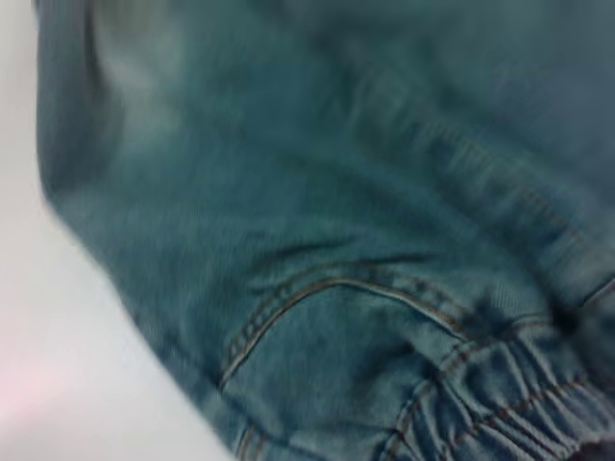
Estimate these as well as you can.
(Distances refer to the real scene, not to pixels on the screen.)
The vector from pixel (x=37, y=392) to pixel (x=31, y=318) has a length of 39 mm.
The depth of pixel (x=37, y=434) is 274 mm.
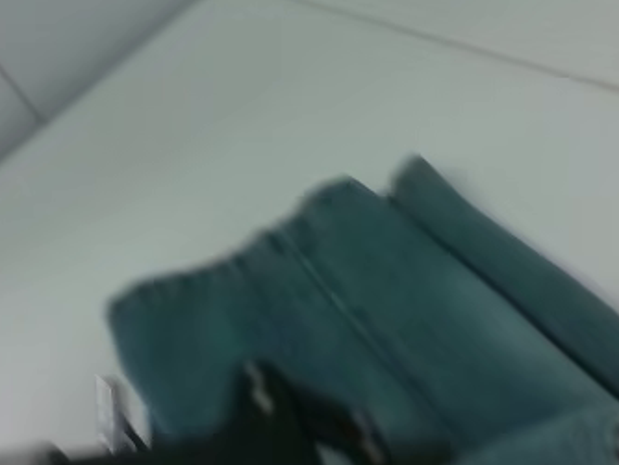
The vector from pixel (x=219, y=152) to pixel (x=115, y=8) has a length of 242 mm.
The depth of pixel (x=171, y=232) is 702 mm.
